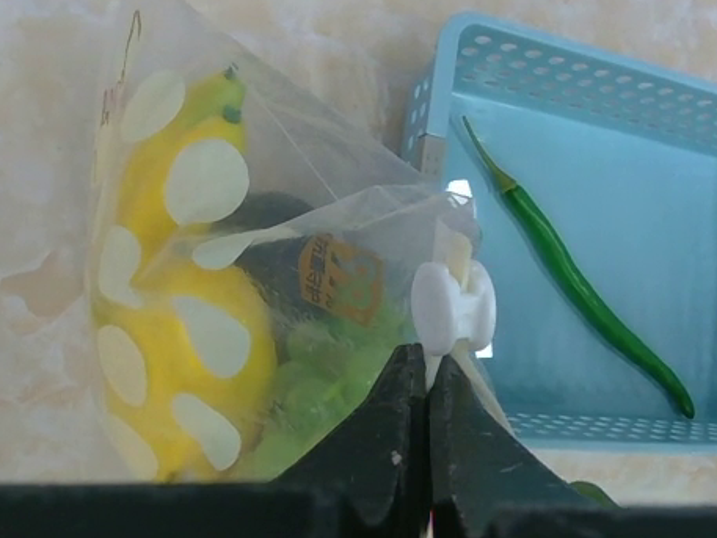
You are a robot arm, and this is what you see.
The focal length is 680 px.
The camera's distance to the thin green pod located at 581,297 comes out to 42.5 cm.
Along the optical axis, point 686,7 is offset behind point 25,107 by 11.8 cm.
Measured in 3D, the distance from point 548,413 to the thin green pod located at 581,297 is 7.7 cm.
Along the camera's viewing axis, point 575,295 is 42.7 cm out.
The segment joining point 487,152 and point 593,405 has a length of 18.0 cm.
From where the picture was taken, point 487,152 is about 42.2 cm away.
